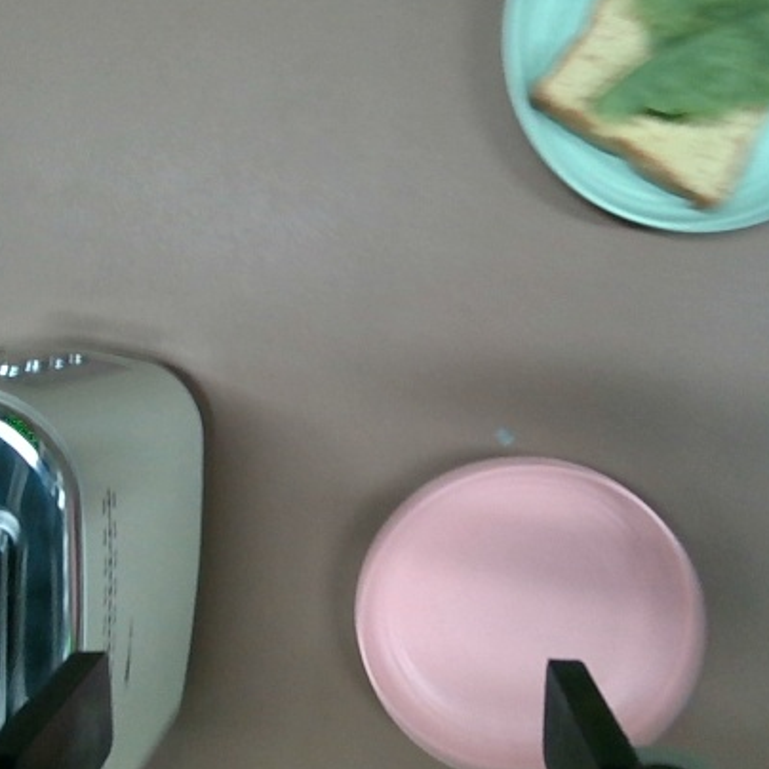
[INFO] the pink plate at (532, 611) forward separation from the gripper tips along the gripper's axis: 281 millimeters
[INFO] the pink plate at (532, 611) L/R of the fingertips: right
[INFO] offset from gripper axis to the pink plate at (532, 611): right 106 millimeters, down 81 millimeters
